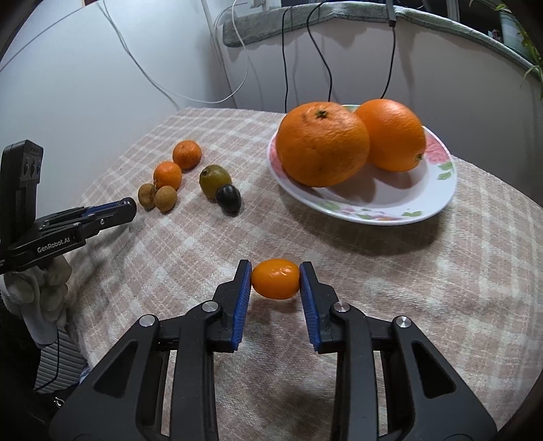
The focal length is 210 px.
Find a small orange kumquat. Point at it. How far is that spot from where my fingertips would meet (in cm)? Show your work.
Where the fingertips would meet: at (274, 271), depth ≈ 12.9 cm
Small orange kumquat: at (275, 278), depth ≈ 10.6 cm
Ahead = object depth - fingertip depth = 10.6 - 12.9 = -2.3 cm
Right of the fingertips ≈ 0.0 cm
Down from the fingertips ≈ -0.3 cm
Straight-line distance = √(ahead² + right² + down²) = √((-2.3)² + 0.0² + (-0.3)²) = 2.3 cm
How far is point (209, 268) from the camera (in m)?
0.153
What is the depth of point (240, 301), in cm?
8.3
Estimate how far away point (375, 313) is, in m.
0.110
